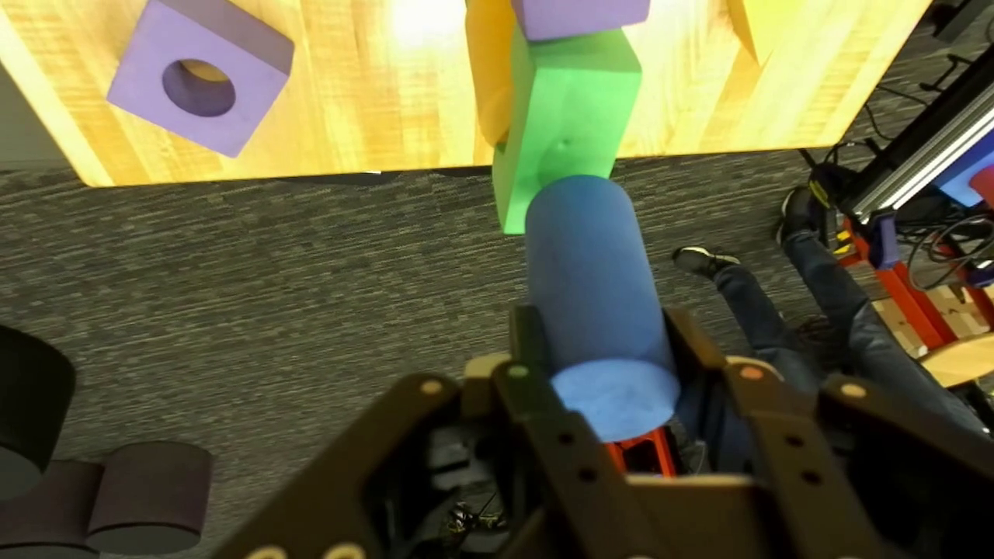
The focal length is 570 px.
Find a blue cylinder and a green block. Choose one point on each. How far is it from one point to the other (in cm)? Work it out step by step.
Blue cylinder: at (592, 286), depth: about 16.3 cm
Green block: at (578, 72), depth: about 17.9 cm
Gap in the image plane: about 6.7 cm
Depth gap = 17.9 - 16.3 = 1.6 cm
Distance = sqrt(gap in the image plane^2 + depth gap^2) = sqrt(6.7^2 + 1.6^2) = 6.9 cm
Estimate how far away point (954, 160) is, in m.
0.655
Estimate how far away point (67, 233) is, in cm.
196.7
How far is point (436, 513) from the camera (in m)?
0.118
